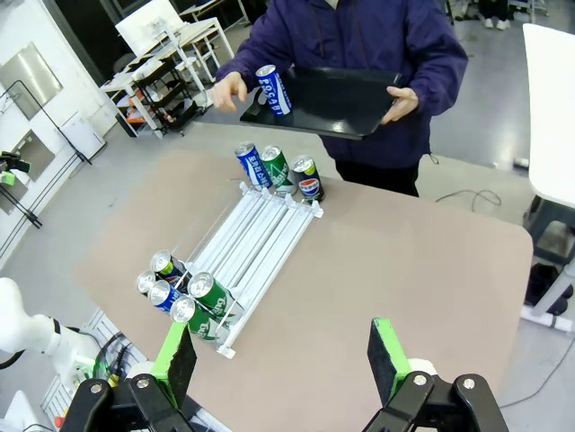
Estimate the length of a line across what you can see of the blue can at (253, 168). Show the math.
Real size ≈ 12.5 cm
Endpoints: (241, 143), (263, 186)
Apparent size = √((263 - 241)² + (186 - 143)²) = 48 px
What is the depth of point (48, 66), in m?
2.705
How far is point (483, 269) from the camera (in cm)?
53.7
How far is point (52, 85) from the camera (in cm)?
283.1
